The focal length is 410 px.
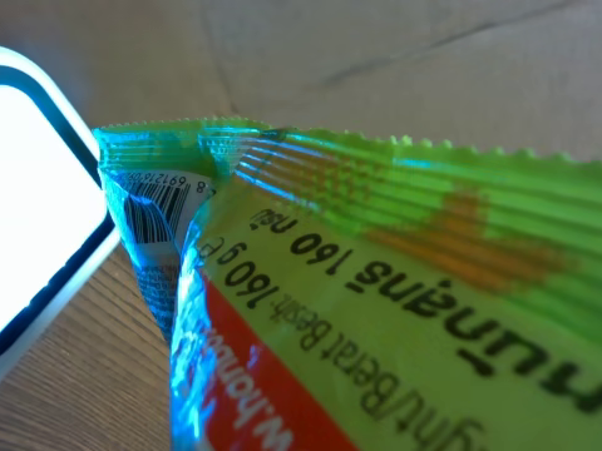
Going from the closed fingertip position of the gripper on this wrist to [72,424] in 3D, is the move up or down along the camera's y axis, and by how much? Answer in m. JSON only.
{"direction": "down", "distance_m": 0.076}

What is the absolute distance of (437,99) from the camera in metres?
0.224

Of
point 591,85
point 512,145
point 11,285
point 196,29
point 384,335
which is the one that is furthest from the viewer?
point 512,145

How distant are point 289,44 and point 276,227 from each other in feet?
0.508

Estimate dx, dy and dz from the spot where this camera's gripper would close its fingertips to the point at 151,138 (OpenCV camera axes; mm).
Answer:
(-32, -58, 11)

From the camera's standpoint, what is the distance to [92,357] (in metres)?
0.238

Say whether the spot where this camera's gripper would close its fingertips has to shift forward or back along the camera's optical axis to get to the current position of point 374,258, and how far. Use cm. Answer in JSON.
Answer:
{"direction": "back", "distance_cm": 3.0}

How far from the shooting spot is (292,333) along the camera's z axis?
6.0 centimetres

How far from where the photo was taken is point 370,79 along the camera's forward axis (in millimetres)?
215

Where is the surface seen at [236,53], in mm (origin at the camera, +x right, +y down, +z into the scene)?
(-33, -88, 204)

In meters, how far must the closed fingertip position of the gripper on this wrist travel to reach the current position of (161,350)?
0.237

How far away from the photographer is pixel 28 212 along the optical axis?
0.133 m

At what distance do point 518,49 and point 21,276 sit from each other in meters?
0.238

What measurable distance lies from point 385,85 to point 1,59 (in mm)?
171

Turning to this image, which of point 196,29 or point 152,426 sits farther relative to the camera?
point 152,426

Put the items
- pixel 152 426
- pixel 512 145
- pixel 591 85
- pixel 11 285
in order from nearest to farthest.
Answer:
pixel 11 285 → pixel 591 85 → pixel 512 145 → pixel 152 426

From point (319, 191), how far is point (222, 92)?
0.163 m

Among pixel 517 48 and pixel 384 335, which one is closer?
pixel 384 335

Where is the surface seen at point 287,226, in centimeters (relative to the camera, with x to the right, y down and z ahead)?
(-0.3, 0.0, 7.5)

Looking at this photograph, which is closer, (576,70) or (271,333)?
(271,333)

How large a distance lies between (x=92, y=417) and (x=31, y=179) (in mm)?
163

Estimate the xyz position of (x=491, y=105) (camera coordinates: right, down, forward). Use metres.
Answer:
(0.102, -0.065, 0.227)

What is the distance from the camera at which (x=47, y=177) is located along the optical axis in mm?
138

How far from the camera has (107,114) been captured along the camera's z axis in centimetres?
22.4

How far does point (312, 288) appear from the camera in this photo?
0.211 feet

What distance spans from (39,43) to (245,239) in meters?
0.197

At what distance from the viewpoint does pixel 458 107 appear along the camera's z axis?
0.227m
